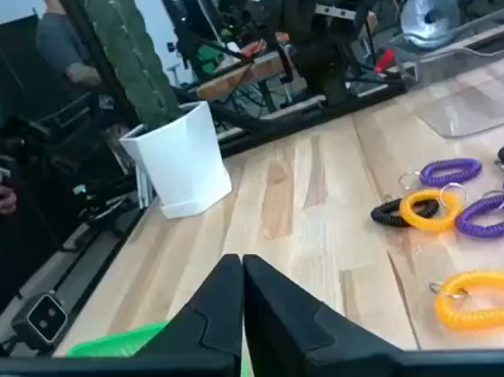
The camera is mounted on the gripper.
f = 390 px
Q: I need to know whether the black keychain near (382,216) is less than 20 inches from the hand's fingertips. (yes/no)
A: Yes
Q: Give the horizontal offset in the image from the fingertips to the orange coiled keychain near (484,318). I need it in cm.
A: 16.4 centimeters to the right
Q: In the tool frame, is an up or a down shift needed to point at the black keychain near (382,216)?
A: Down
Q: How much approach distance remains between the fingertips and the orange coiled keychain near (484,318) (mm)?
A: 111 millimeters
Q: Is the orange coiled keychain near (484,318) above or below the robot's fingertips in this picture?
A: Below
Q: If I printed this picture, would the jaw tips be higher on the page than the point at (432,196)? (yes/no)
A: No
